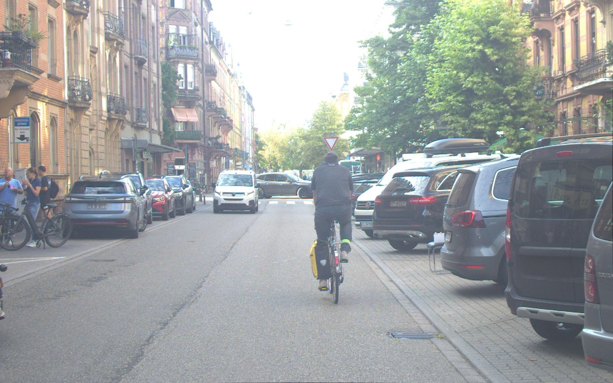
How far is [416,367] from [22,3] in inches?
1063

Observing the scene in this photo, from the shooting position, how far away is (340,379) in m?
8.36

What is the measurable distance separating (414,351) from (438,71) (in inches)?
1600

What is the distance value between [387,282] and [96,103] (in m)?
27.5

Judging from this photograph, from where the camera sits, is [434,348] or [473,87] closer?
[434,348]

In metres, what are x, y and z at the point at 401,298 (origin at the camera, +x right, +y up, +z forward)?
(1.23, -1.40, 13.91)

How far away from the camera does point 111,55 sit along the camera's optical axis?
47023 mm

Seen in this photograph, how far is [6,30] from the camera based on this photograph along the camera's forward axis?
1108 inches

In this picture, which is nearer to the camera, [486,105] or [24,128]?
[24,128]

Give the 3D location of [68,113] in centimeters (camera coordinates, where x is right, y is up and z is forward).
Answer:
(-840, 263, 3896)

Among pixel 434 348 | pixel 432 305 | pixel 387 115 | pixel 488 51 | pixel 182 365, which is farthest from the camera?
pixel 387 115

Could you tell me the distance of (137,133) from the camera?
55.1 metres

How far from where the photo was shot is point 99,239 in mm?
25847

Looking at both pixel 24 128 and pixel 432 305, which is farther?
pixel 24 128

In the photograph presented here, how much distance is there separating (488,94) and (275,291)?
31583 mm

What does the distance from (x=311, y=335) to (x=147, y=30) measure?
50.6 m

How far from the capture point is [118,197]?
25.9 m

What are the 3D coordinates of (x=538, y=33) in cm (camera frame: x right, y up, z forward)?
(942, 619, 4405)

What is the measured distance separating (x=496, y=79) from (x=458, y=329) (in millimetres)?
32717

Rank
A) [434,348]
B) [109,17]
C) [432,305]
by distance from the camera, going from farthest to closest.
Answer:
[109,17]
[432,305]
[434,348]

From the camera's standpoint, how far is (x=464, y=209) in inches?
523

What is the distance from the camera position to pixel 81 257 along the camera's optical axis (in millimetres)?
20242

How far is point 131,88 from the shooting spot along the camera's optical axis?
53156mm
